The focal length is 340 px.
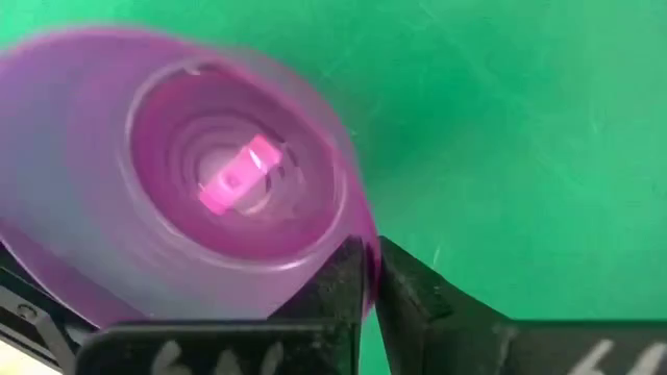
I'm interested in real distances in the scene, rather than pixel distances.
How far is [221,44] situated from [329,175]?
59 millimetres

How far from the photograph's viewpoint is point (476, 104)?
0.12m

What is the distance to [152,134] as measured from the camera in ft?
0.43

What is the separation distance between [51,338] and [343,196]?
206 mm

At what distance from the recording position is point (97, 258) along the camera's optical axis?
14.4 cm

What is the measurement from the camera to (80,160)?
133 mm

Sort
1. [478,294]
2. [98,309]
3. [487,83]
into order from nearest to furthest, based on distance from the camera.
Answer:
[487,83], [98,309], [478,294]

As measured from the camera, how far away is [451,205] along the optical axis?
0.14m

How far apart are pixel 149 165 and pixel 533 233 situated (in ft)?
0.53

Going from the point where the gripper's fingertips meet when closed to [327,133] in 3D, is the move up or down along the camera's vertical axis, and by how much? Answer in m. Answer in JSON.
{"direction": "up", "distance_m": 0.040}

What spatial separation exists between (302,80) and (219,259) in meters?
0.08

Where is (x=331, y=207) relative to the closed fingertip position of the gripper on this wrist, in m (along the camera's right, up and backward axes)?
(-0.012, 0.012, -0.023)

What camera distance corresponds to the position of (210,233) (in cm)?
14.5

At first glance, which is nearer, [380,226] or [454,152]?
[454,152]

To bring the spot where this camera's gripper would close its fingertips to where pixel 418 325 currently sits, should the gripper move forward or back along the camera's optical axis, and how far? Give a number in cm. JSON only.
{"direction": "back", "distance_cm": 4.9}

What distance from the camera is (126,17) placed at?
0.11 m

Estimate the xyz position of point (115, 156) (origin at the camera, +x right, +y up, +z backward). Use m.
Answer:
(-0.088, 0.014, -0.134)

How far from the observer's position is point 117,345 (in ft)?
0.12

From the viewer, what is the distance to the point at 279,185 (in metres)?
0.14

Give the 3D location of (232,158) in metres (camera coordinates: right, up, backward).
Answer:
(-0.041, 0.013, -0.134)

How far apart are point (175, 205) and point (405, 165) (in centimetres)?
9.8

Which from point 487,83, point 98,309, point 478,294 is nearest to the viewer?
point 487,83

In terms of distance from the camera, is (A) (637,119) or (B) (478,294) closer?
(A) (637,119)

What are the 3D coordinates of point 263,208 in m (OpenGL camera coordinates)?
(-0.030, -0.007, -0.140)

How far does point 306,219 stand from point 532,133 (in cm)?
8.9

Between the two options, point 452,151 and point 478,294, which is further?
point 478,294

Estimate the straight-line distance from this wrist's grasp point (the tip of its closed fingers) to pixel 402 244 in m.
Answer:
0.05
